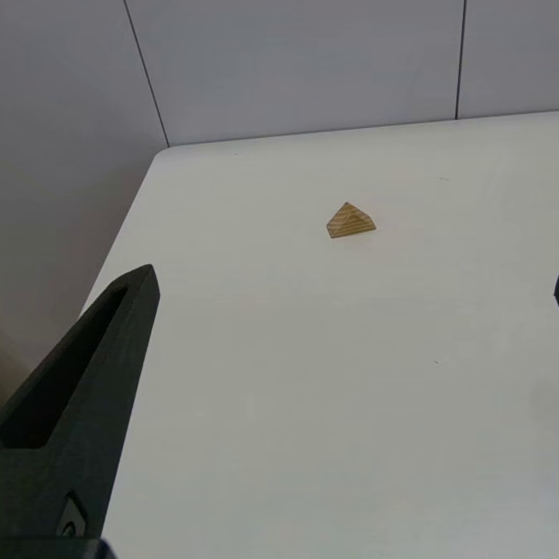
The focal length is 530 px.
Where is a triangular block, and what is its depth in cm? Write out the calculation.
Location: (349, 222)
Opposite edges: (327, 222), (366, 214)
Size in pixels = √((366 - 327)² + (222 - 214)²) = 40 px
Actual size ≈ 4.2 cm
Distance from the camera = focal length × actual size / size in pixels = 530 × 4.2 / 40 = 55.6 cm
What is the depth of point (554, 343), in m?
0.417
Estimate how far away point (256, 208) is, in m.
0.588
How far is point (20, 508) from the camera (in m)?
0.063
